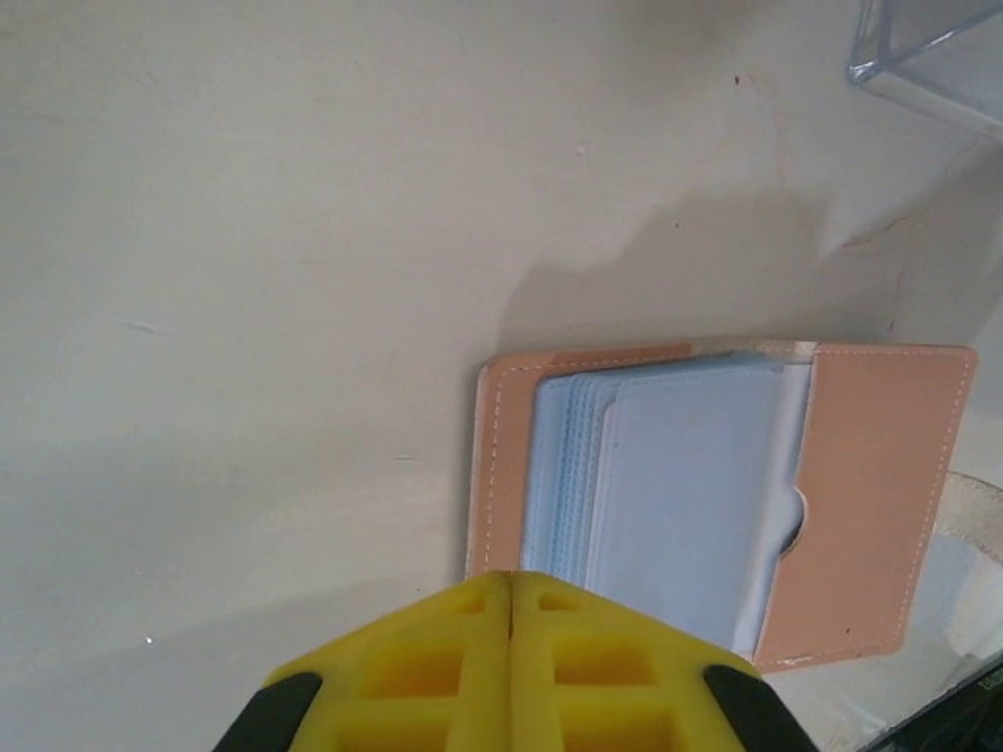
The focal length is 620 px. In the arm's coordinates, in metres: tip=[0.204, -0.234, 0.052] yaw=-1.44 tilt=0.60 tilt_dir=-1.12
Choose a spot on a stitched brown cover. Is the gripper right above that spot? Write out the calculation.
Stitched brown cover: at (886, 403)
Going straight down, the gripper lands at: (411, 509)
Error right in the picture ~ 0.138 m
Error up in the picture ~ 0.001 m
Picture right, in the arm's axes = (cos(yaw), sin(yaw)) = (cos(-1.44), sin(-1.44)) = (0.130, -0.991)
Picture up, in the arm's axes = (-sin(yaw), cos(yaw)) = (0.991, 0.130)
Move = error right * picture right + error up * picture up = 0.138 * (0.130, -0.991) + 0.001 * (0.991, 0.130) = (0.019, -0.137) m
Target = tip + move = (0.204, -0.234) + (0.019, -0.137) = (0.223, -0.371) m
Length of the move = sqrt(0.019**2 + (-0.137)**2) = 0.138 m
Lined up (within 0.02 m)? 0.138 >= 0.02, so no
